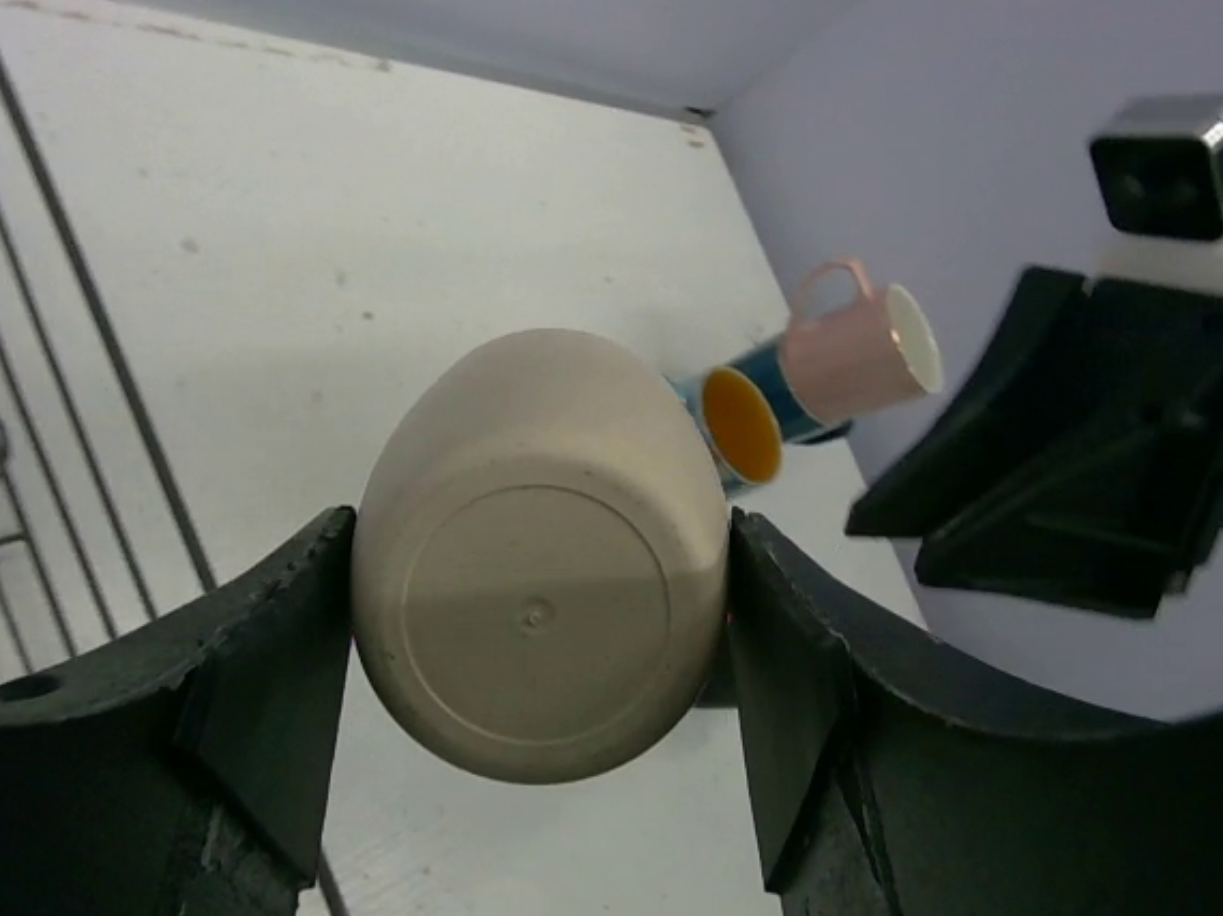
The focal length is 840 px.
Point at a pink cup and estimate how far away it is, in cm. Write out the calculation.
Position in the image: (863, 357)
Endpoints: (780, 358), (924, 314)
Size in pixels = √((924 − 780)² + (358 − 314)²) = 151 px
Physical size ≈ 11.3 cm
Distance = focal length × physical size / size in pixels = 840 × 11.3 / 151 = 62.9 cm
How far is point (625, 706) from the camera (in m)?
0.122
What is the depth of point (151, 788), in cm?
7.3
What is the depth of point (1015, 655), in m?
0.857
